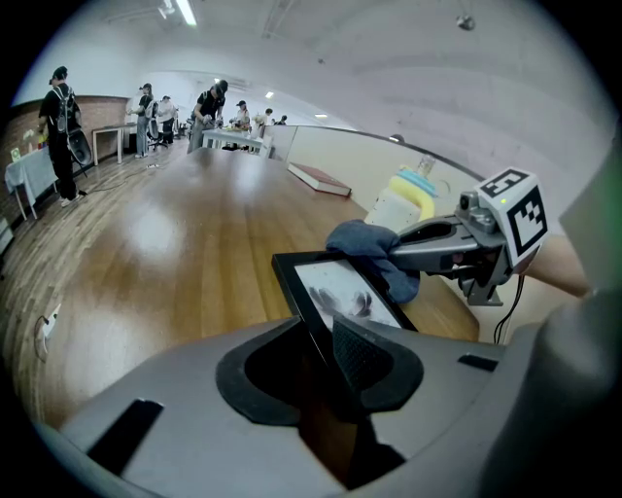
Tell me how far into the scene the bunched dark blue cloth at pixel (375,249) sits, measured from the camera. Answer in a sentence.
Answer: The distance between the lens and the bunched dark blue cloth at pixel (375,249) is 14.9 cm.
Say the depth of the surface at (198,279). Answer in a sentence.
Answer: Along the camera's viewing axis, the surface at (198,279) is 10.6 cm out.
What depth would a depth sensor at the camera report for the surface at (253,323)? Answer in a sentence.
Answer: Relative to the camera, the surface at (253,323) sits at a depth of 10.0 cm.
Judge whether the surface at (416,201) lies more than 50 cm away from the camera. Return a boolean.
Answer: False
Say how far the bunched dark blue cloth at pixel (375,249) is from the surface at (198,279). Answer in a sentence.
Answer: The Euclidean distance from the bunched dark blue cloth at pixel (375,249) to the surface at (198,279) measures 17.3 cm.
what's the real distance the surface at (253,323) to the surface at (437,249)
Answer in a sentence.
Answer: The distance separating the surface at (253,323) and the surface at (437,249) is roughly 18.4 cm.
